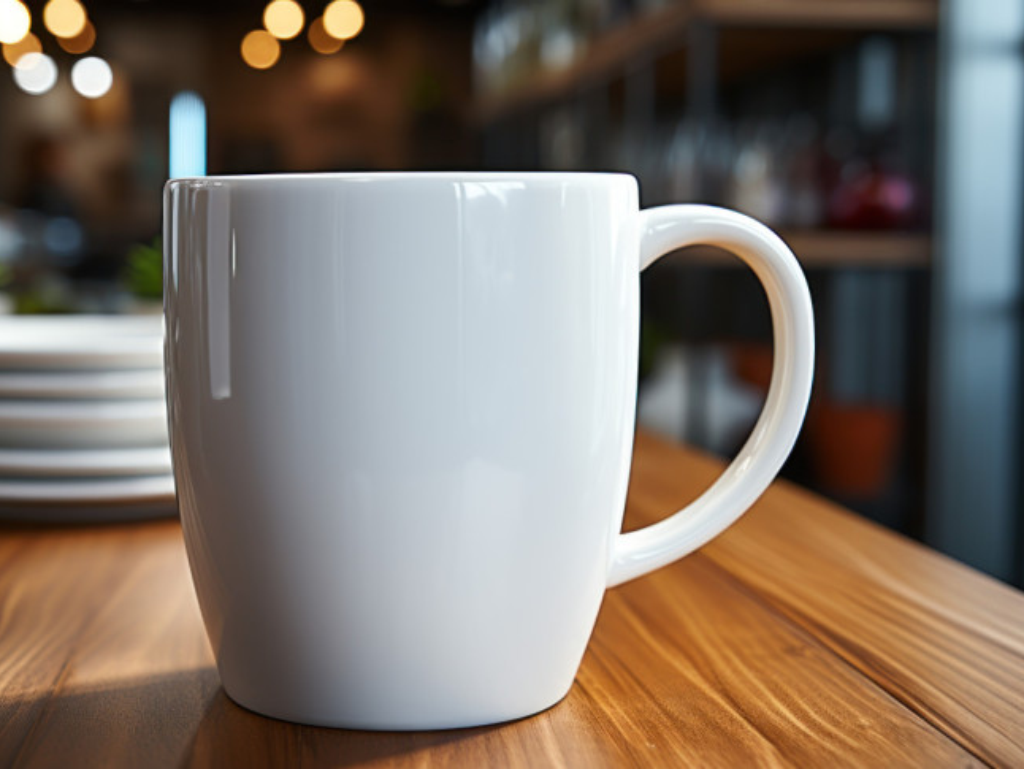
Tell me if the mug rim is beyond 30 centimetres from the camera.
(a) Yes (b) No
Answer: a
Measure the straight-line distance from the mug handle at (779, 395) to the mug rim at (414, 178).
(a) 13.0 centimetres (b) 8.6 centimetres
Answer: b
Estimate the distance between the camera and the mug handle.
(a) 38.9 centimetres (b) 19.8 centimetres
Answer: a
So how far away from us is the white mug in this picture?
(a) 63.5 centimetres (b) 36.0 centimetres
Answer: b
